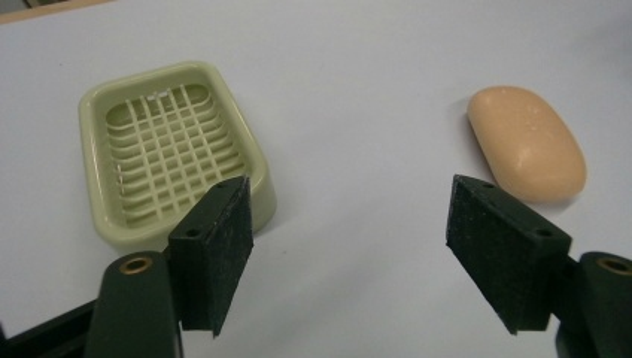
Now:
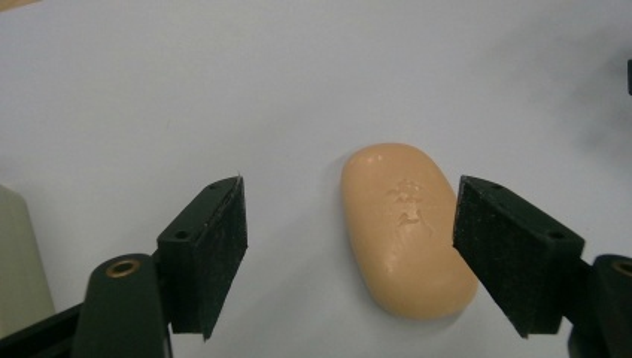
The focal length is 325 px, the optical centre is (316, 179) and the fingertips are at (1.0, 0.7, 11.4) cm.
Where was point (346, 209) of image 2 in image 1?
[474, 126]
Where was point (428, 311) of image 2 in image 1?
[548, 194]
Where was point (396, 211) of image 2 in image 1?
[519, 125]
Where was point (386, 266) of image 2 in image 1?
[514, 160]
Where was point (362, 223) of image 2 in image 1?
[491, 132]
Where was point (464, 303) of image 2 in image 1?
[577, 193]
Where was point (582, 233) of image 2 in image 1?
out of view
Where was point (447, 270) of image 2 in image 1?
[563, 167]
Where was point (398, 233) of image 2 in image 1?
[522, 138]
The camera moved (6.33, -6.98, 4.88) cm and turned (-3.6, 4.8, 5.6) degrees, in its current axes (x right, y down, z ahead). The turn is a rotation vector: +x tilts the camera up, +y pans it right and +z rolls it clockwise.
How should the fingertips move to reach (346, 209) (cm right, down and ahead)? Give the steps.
In image 1: (474, 126)
Lens distortion: small
Without the rotation = (474, 126) rotated by (3.6, -4.8, -5.6) degrees = (437, 93)
Shift in y = 93 - 209 = -116 px
Pixels from centre = 93 - 179 = -86 px
Depth = (focal length · move down - pixels from centre · move ahead) / shift = (325 · (-6.98) - (-86) · 4.88) / (-116) = (-2268.5 - (-419.68)) / (-116) = -1848.82 / (-116) = 15.9 cm
Right of the camera = (x - centre x) · depth / focal length = (346 - 316) · 15.9 / 325 = 1.5 cm
Down from the camera = (y - centre y) · depth / focal length = (209 - 179) · 15.9 / 325 = 1.5 cm
From the fingertips = (right, down, depth) - fingertips = (1.5, 1.5, 15.9) - (1.0, 0.7, 11.4) = (0.5, 0.8, 4.5) cm
If I closed now, would that point be between the fingertips? no
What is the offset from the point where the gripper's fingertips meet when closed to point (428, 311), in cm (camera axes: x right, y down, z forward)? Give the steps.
In image 1: (548, 194)
Lens distortion: small
Without the rotation = (548, 194) rotated by (3.6, -4.8, -5.6) degrees = (509, 153)
Shift in y = 153 - 311 = -158 px
Pixels from centre = 153 - 179 = -26 px
Depth = (focal length · move down - pixels from centre · move ahead) / shift = (325 · (-6.98) - (-26) · 4.88) / (-158) = (-2268.5 - (-126.88)) / (-158) = -2141.62 / (-158) = 13.6 cm
Right of the camera = (x - centre x) · depth / focal length = (428 - 316) · 13.6 / 325 = 4.7 cm
Down from the camera = (y - centre y) · depth / focal length = (311 - 179) · 13.6 / 325 = 5.5 cm
From the fingertips = (right, down, depth) - fingertips = (4.7, 5.5, 13.6) - (1.0, 0.7, 11.4) = (3.7, 4.8, 2.2) cm
If I closed now, would that point be between the fingertips? no
